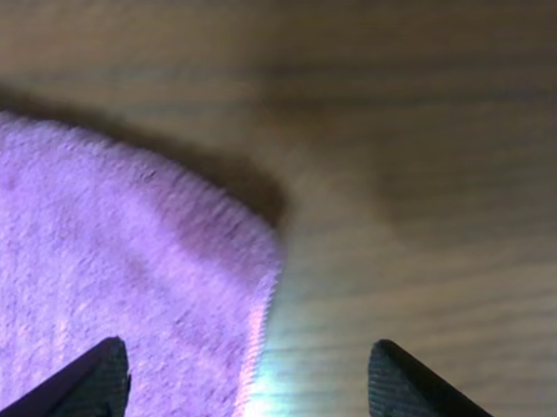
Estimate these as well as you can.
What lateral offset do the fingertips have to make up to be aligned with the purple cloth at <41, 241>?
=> left by 6.4 centimetres
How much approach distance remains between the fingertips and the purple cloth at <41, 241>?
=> 4.2 centimetres
